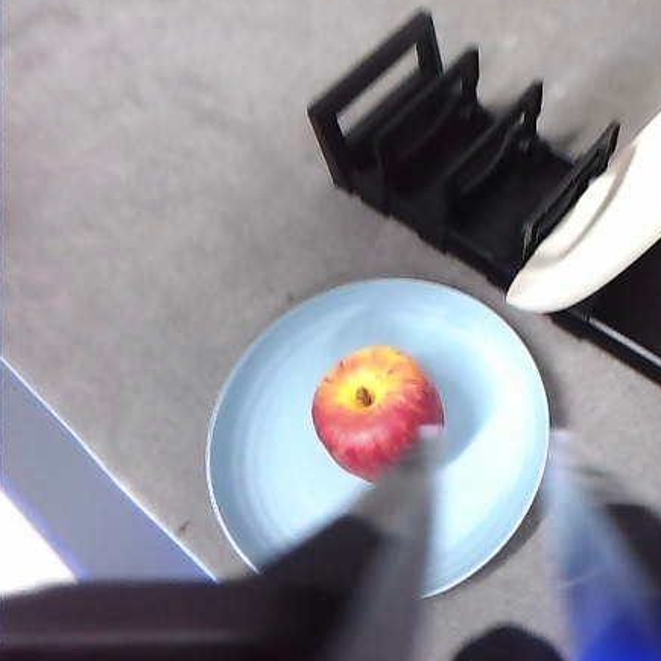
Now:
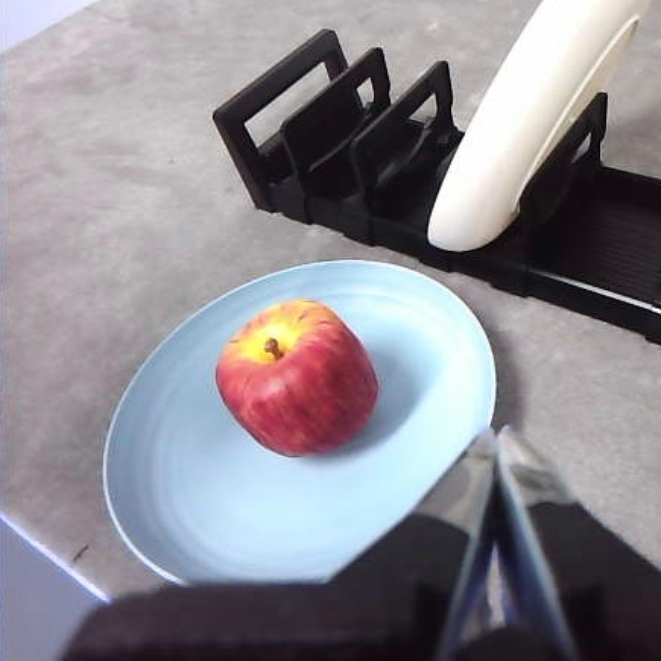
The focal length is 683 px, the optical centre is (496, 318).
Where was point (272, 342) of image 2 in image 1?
[363, 391]
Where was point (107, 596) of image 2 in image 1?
[208, 568]
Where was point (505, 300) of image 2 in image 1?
[563, 338]
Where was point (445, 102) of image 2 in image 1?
[533, 114]
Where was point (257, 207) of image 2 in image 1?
[336, 184]
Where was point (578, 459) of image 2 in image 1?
hidden
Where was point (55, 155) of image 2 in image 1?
[133, 79]
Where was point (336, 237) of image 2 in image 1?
[411, 238]
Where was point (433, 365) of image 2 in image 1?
[493, 400]
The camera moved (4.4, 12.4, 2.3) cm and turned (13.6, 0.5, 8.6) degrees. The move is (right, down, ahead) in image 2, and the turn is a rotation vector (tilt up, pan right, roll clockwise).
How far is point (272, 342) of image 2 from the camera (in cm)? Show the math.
In image 1: (363, 391)
Lens distortion: small
Corrected for the turn = (363, 391) rotated by (-13.6, -0.5, -8.6) degrees = (375, 584)
Disparity in y = 584 − 342 = 242 px
Pixels from centre = 584 − 318 = 266 px
Depth = (focal length × move down − pixels from centre × move ahead) / disparity = (683 × 12.4 − 266 × 2.3) / 242 = (8469.2 − 611.8) / 242 = 7857.4 / 242 = 32.5 cm
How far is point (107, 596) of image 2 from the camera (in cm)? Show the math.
In image 1: (208, 568)
Lens distortion: small
Corrected for the turn = (208, 568) rotated by (-13.6, -0.5, -8.6) degrees = (220, 824)
Disparity in y = 824 − 596 = 228 px
Pixels from centre = 824 − 318 = 506 px
Depth = (focal length × move down − pixels from centre × move ahead) / disparity = (683 × 12.4 − 506 × 2.3) / 228 = (8469.2 − 1163.8) / 228 = 7305.4 / 228 = 32.0 cm
